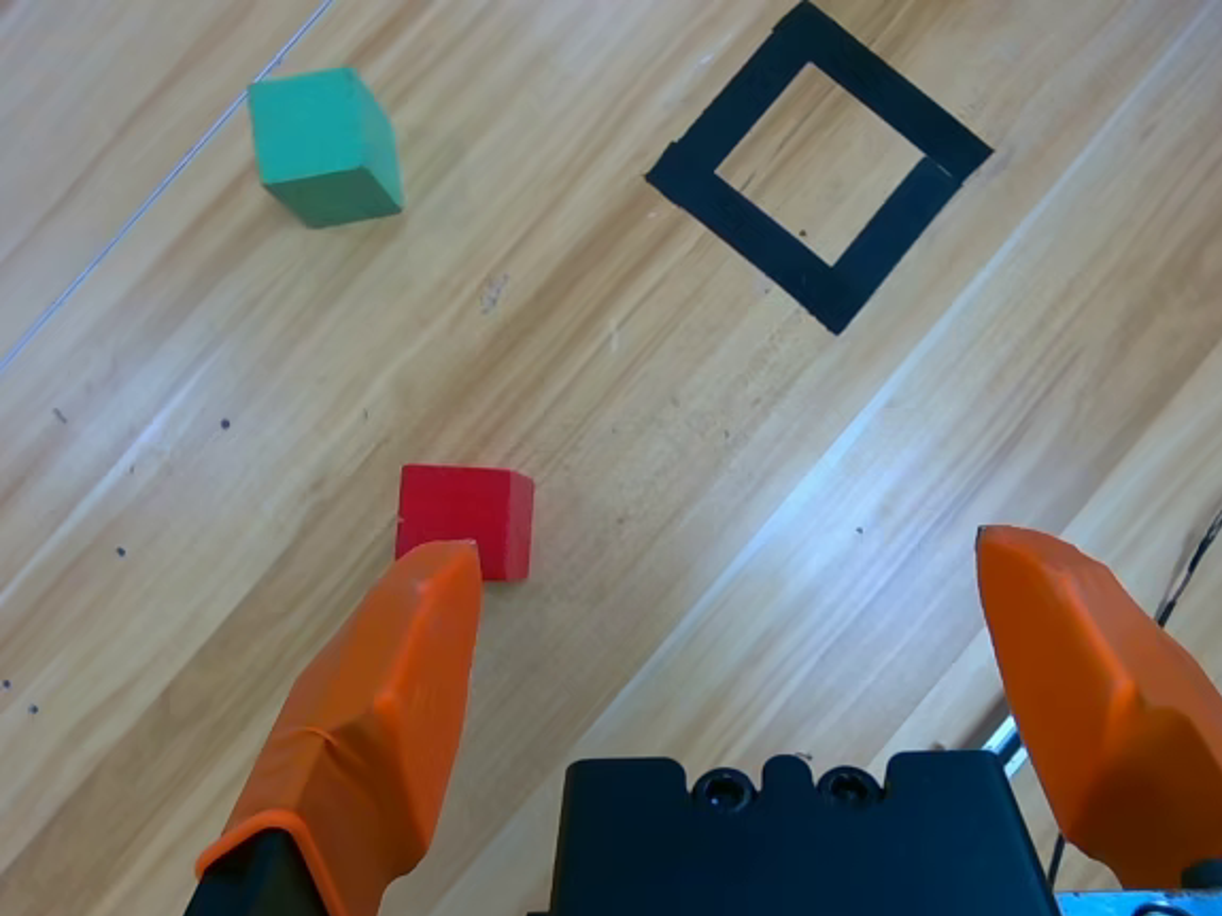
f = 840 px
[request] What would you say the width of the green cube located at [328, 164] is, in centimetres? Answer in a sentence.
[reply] The breadth of the green cube located at [328, 164] is about 5.2 centimetres.
